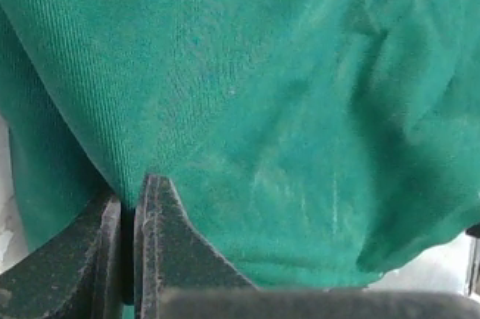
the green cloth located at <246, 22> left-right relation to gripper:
right
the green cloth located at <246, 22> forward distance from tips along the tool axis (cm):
7
